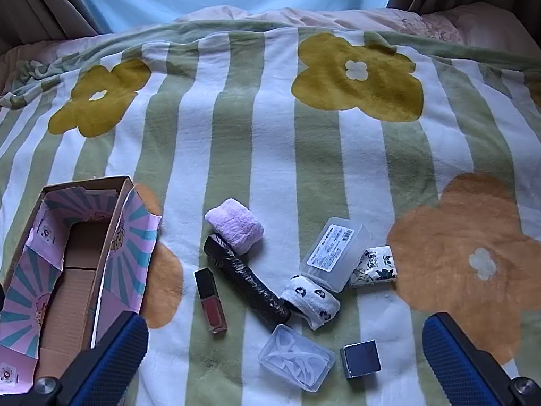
> If the image's left-right axis were kept as is, which side of the patterned packet located at [373, 272] would the black tube be on: right or left?
left
> If the black tube stays put and the small dark cube located at [360, 358] is nudged so they separate, which way is the small dark cube located at [360, 358] nudged, right or left, as the camera sees it?
right
